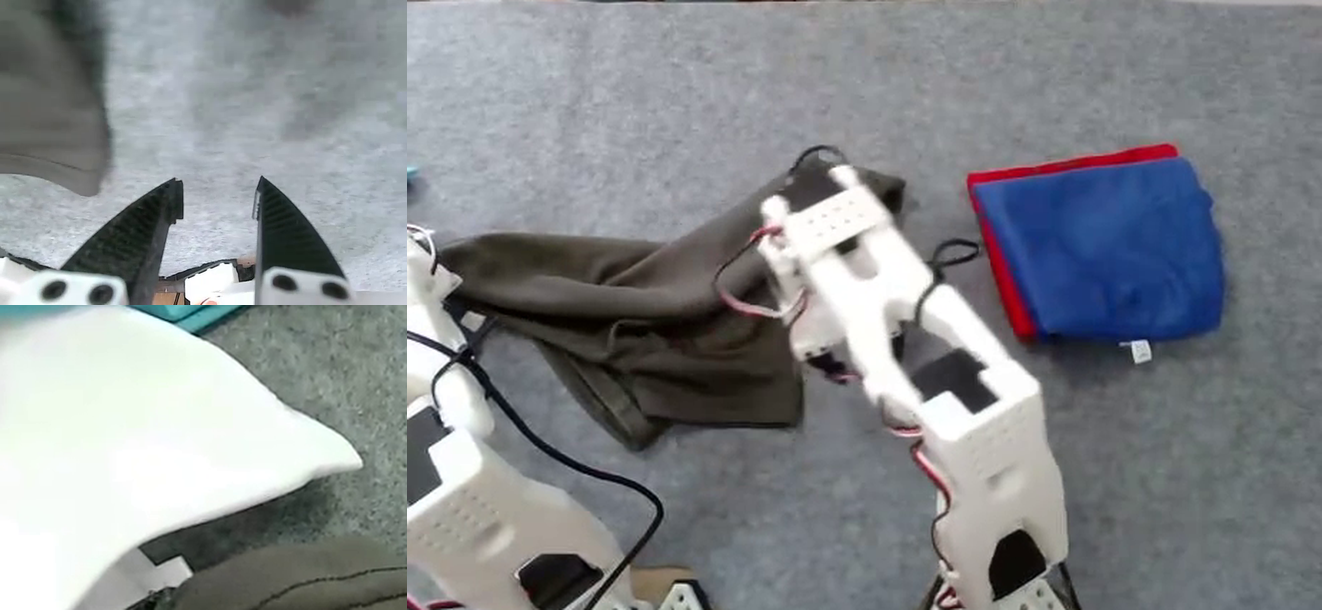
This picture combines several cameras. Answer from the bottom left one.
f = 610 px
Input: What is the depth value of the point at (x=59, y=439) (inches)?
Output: 5.2 inches
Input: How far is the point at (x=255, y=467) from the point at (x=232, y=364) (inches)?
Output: 1.2 inches
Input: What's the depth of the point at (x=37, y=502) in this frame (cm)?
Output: 12.3 centimeters
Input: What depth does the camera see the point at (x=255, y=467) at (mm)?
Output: 130 millimeters
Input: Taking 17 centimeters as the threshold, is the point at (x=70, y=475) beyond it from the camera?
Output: Nope
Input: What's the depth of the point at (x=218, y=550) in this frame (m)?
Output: 0.152 meters
